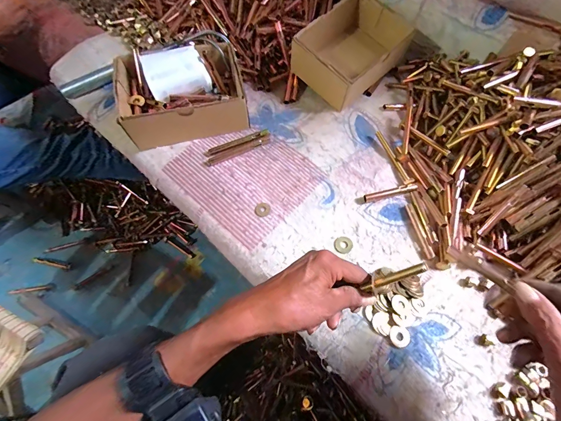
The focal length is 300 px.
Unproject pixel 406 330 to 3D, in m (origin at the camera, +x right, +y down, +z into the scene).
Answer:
(0.154, 0.145, 0.359)

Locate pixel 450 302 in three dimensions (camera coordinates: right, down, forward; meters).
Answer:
(0.219, 0.118, 0.376)

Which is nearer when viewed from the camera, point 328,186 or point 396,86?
point 328,186

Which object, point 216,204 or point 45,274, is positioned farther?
point 45,274

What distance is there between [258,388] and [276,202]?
0.489 m

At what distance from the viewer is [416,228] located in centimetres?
42.3

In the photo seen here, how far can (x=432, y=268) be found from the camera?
400 millimetres

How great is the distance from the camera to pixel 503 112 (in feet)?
1.353

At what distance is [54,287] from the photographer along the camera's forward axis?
2.975 feet

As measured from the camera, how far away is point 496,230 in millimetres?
402

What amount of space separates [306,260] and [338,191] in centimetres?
19.4

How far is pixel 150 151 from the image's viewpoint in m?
0.503

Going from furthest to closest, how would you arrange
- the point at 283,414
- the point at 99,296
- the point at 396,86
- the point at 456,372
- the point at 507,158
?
the point at 99,296, the point at 283,414, the point at 396,86, the point at 507,158, the point at 456,372

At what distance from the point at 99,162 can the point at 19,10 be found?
0.336 meters

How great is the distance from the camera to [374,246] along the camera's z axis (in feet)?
1.370

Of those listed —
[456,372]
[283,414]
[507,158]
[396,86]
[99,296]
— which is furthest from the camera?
[99,296]

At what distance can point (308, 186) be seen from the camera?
1.540ft

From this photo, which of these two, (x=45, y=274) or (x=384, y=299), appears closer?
(x=384, y=299)

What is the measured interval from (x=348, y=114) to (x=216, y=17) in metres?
0.327

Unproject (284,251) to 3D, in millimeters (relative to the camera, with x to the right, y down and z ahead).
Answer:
(7, 56, 414)

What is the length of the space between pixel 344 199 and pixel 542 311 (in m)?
0.271

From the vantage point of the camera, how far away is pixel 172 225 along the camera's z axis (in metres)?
0.978

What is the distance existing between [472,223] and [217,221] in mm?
367
